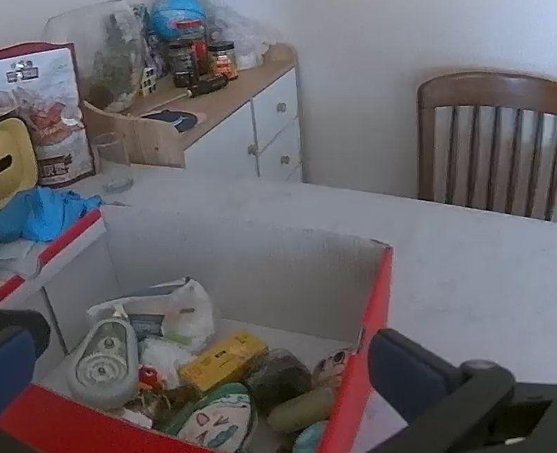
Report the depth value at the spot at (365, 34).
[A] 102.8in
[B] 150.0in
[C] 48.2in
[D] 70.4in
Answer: C
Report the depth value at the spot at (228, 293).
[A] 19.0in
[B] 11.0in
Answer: A
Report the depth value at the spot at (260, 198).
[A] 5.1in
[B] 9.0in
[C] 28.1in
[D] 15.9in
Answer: C
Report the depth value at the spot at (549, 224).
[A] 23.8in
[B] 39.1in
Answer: A
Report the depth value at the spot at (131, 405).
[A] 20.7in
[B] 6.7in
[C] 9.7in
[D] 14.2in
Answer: D
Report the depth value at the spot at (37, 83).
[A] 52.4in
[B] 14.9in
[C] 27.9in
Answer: C
